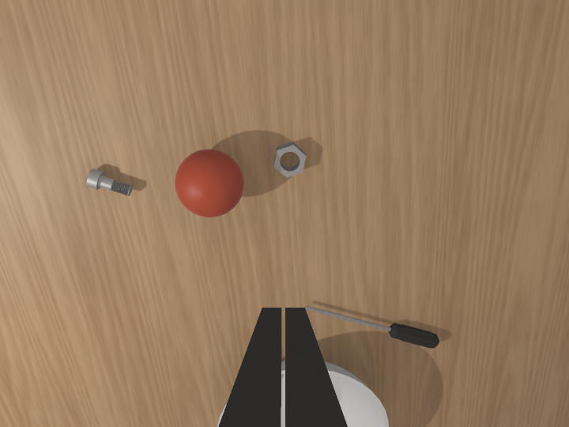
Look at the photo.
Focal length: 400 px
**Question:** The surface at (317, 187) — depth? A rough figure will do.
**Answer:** 11 inches

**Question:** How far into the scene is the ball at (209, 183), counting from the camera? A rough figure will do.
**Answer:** 9 inches

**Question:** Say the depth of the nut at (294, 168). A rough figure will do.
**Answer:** 10 inches

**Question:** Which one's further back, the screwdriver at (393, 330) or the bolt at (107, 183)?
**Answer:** The screwdriver

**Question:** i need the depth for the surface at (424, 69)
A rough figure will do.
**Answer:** 10 inches

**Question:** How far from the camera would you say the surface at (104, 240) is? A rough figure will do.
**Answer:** 11 inches

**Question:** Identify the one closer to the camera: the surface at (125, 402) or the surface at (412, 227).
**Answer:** The surface at (412, 227)

